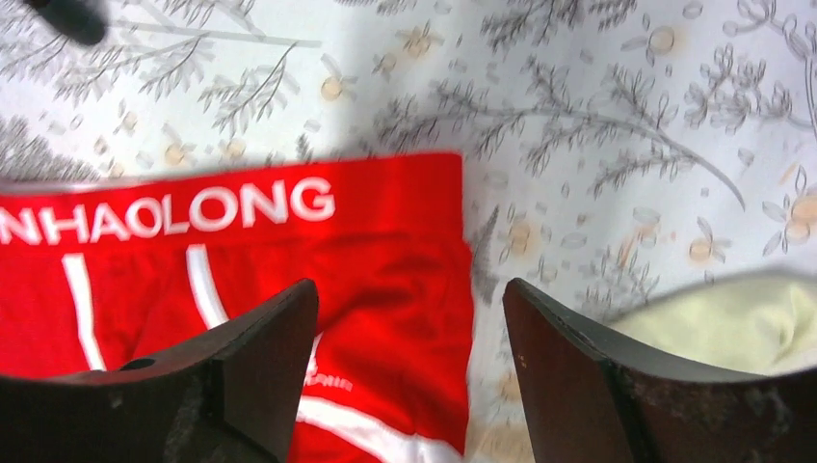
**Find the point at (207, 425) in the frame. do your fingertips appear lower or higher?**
Higher.

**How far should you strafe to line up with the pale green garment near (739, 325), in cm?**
13.9 centimeters to the right.

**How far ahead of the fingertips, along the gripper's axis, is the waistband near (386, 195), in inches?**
About 2.1 inches.

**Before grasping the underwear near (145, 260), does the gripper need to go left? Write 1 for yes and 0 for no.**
1

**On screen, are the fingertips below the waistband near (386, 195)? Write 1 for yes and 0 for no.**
1.

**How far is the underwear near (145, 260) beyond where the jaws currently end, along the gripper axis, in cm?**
About 4.9 centimeters.

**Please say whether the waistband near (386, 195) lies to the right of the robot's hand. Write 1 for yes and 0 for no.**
0

